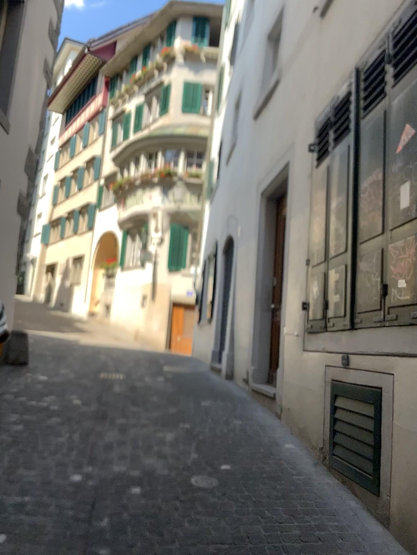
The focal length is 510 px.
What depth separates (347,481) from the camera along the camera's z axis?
11.3ft

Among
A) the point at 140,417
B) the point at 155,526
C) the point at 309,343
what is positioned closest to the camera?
the point at 155,526

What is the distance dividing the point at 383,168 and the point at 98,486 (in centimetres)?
273

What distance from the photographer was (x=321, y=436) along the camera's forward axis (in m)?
4.02

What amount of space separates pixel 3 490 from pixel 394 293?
260 centimetres

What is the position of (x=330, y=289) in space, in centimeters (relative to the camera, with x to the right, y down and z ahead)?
(98, 9, 407)

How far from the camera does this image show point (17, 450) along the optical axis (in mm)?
3709

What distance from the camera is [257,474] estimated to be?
361 centimetres

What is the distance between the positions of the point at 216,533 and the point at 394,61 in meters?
3.03

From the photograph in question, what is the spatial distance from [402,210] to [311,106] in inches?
92.1

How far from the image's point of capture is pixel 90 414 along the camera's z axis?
4827mm

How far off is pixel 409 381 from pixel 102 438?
2531 mm

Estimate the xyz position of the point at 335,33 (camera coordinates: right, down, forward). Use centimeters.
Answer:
(113, -217, 447)

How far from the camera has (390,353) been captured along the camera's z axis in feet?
9.95

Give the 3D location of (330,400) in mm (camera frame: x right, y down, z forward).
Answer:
(938, 945, 3922)

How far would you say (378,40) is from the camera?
3.58 meters

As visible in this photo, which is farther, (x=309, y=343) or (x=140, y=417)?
(x=140, y=417)

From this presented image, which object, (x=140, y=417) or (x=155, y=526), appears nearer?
(x=155, y=526)

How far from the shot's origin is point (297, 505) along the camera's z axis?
3132 millimetres

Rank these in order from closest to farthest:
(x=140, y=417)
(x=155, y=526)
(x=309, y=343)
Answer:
(x=155, y=526) < (x=309, y=343) < (x=140, y=417)

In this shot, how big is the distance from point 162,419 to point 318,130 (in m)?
3.08

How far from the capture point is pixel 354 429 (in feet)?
11.3
